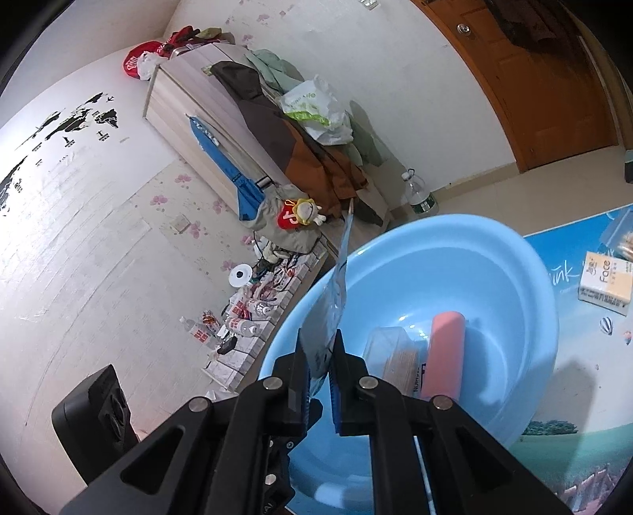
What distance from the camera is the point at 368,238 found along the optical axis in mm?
1387

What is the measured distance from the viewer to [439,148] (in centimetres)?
119.2

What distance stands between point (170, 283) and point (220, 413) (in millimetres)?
1207

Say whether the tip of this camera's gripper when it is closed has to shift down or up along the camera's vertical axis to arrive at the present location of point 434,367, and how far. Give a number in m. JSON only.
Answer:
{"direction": "down", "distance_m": 0.041}

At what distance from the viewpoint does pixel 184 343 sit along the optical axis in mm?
1038

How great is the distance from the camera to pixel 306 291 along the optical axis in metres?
1.05

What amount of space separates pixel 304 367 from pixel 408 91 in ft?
4.92

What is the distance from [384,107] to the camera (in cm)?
115.7

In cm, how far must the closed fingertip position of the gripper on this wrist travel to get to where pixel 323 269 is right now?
108.9

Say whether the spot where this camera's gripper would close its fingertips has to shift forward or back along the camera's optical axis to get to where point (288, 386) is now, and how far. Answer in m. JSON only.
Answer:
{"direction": "back", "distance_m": 0.053}

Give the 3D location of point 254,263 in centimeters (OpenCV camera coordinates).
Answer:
(-36.1, -5.5, 137.4)

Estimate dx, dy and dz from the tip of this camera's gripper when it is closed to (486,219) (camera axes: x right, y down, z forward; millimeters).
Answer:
(136, -80, 30)

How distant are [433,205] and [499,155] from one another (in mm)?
568

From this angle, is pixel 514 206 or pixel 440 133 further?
pixel 440 133

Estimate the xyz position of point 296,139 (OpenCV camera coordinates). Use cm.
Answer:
(-8.1, -53.7, 87.4)

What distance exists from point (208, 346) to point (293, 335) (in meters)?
1.00

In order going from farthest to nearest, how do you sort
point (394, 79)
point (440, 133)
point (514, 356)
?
point (440, 133) > point (394, 79) > point (514, 356)

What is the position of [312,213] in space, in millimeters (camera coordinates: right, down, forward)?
(-18, -239, 958)

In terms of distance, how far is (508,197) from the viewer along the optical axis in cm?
97.5

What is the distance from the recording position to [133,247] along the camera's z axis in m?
0.95

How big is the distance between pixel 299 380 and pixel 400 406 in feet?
0.12

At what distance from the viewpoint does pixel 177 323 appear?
1.04 meters

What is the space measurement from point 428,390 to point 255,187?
997mm

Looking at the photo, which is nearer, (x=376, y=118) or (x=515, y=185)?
(x=515, y=185)

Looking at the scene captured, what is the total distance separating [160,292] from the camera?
3.305 ft

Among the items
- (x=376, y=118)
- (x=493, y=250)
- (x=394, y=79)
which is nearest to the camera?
(x=493, y=250)

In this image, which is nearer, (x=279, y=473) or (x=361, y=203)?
(x=279, y=473)
